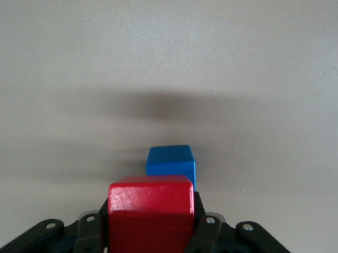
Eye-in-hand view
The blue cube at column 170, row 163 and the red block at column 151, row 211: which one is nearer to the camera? The red block.
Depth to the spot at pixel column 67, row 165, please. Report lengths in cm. 25.2 centimetres.
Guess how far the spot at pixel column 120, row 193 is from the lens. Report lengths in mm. 122 millimetres.
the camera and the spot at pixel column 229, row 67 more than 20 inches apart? Nope.
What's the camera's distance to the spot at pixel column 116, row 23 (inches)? 8.3 inches.
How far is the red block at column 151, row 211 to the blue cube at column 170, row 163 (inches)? 3.4 inches.
